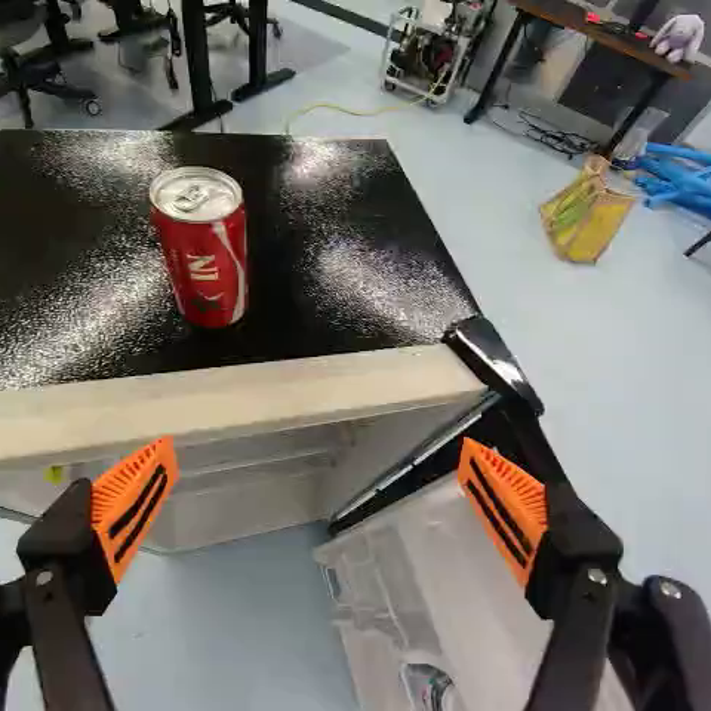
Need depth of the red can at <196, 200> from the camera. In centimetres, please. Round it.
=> 23
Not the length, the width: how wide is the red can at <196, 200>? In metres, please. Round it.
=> 0.05
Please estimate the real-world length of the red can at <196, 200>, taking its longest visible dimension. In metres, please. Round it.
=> 0.11
